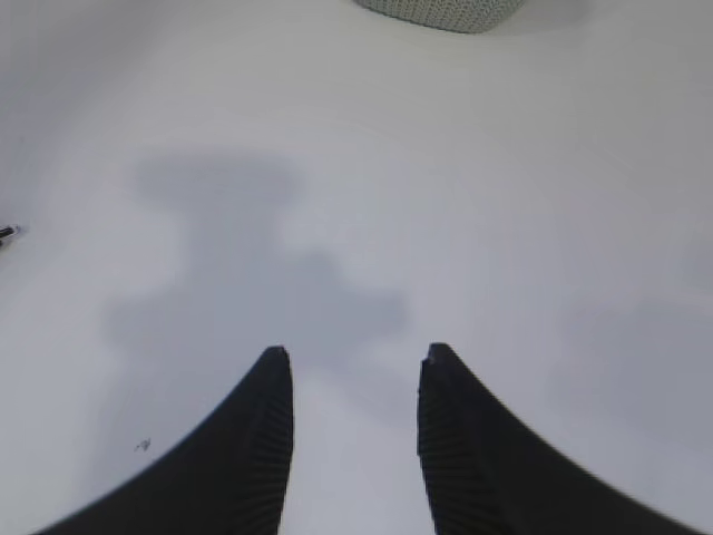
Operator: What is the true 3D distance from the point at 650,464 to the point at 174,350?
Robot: Roughly 271 mm
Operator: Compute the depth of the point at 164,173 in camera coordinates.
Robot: Roughly 331 mm
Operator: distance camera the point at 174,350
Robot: Roughly 300 mm
